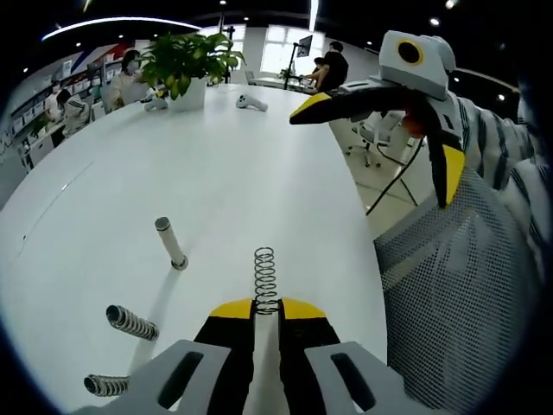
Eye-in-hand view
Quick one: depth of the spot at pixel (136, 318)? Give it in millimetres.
About 81 mm.
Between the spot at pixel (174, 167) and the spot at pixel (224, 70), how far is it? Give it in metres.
roughly 0.513 m
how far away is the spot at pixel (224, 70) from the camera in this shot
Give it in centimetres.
The depth is 50.1 cm.
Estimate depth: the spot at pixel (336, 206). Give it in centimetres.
I'd say 25.4 cm.
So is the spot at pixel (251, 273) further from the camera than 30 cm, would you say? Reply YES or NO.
NO
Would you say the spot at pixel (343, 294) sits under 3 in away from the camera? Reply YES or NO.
NO
